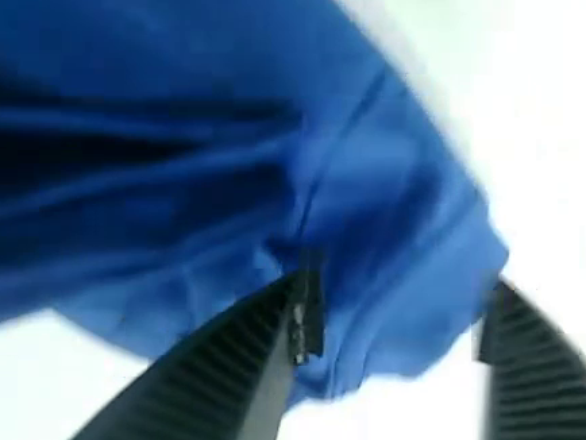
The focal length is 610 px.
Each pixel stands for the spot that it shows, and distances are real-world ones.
A straight line from the point at (189, 158) to the point at (174, 436) would be 7.2 centimetres long.
Of the point at (189, 158) and the point at (277, 312), the camera is farther from the point at (189, 158).
Between the point at (122, 163) and the point at (174, 436), the greater distance from the camera belongs to the point at (122, 163).
The z-distance from the camera to the point at (411, 427) is 20.0 centimetres.
